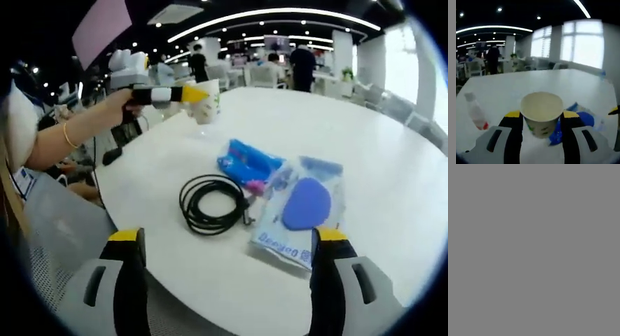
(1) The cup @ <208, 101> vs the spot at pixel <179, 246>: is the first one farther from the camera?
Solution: Yes
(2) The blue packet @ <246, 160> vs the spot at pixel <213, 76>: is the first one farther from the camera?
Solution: No
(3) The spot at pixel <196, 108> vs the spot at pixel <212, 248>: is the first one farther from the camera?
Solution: Yes
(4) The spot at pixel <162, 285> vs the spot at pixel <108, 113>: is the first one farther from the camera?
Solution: No
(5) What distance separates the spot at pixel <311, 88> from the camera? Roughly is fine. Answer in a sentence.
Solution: The z-distance from the camera to the spot at pixel <311, 88> is 211 cm.
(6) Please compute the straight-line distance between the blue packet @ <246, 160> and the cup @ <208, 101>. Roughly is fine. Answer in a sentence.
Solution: Taking depth into account, the blue packet @ <246, 160> and the cup @ <208, 101> are 14 cm apart.
